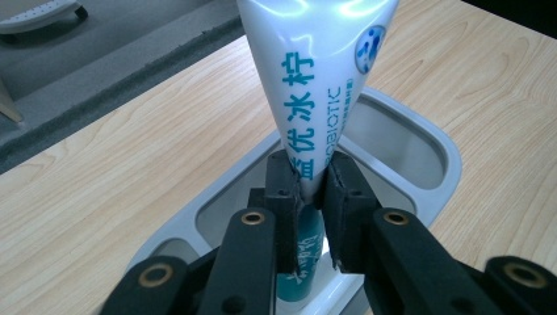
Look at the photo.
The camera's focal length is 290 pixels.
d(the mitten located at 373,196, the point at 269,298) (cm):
no mitten visible
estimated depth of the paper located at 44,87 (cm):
paper not found
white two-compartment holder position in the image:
421,143
